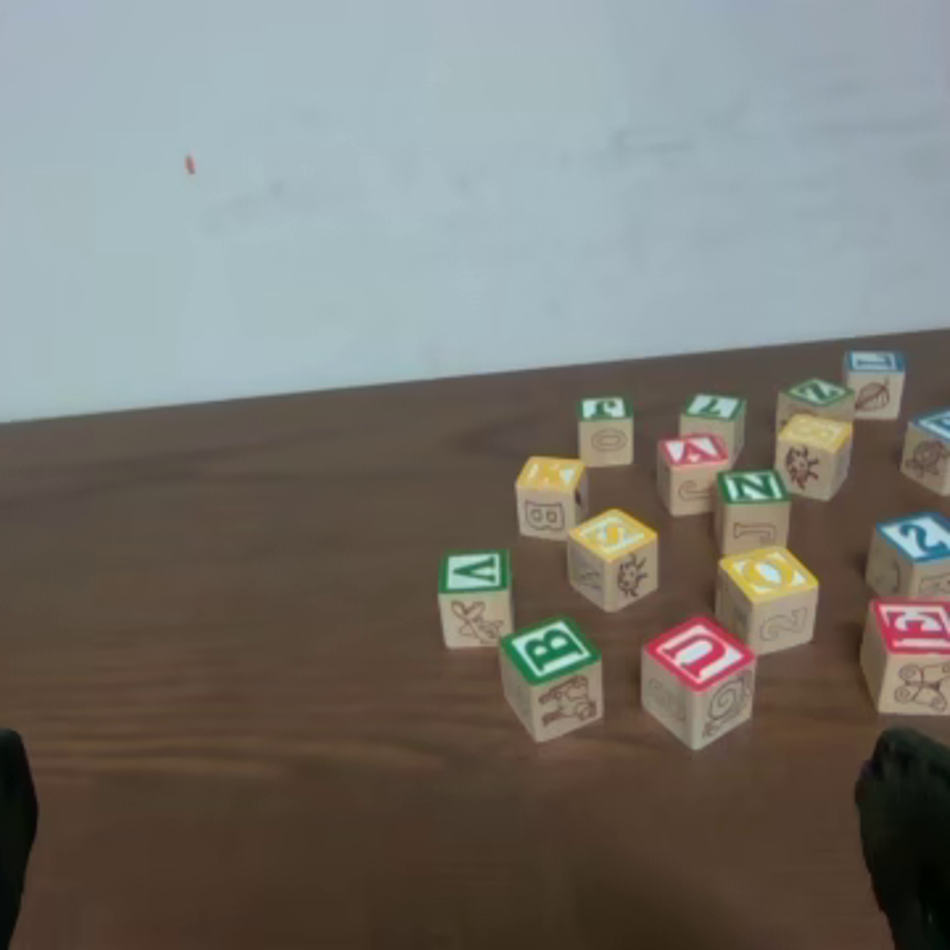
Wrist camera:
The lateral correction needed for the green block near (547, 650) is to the right.
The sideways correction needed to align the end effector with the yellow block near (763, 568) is 0.132 metres right.
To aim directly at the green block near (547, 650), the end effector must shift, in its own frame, down.
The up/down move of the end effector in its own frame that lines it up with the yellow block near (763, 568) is 0.115 metres down.
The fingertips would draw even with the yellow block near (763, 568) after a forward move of 0.226 metres.
